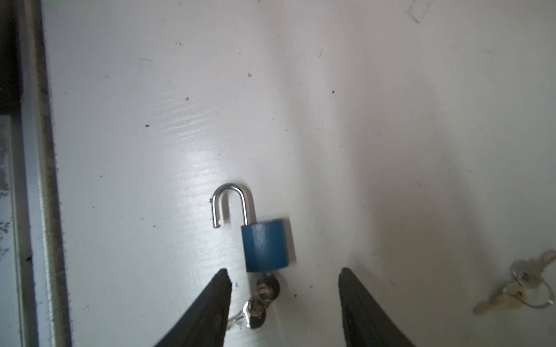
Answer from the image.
Looking at a see-through print of this image from behind, is the shackle at pixel <230, 186> to the right or left of the key at pixel <502, 301>?
right
If this shot were displayed unmirrored, unlike a selfie preview, is the key at pixel <502, 301> on the right or left of the blue padlock at pixel <265, 249>?
right
If rows were numbered upward starting from the bottom edge, which of the shackle at pixel <230, 186> or the key at pixel <502, 301> would be in a lower-numbered row?
the key
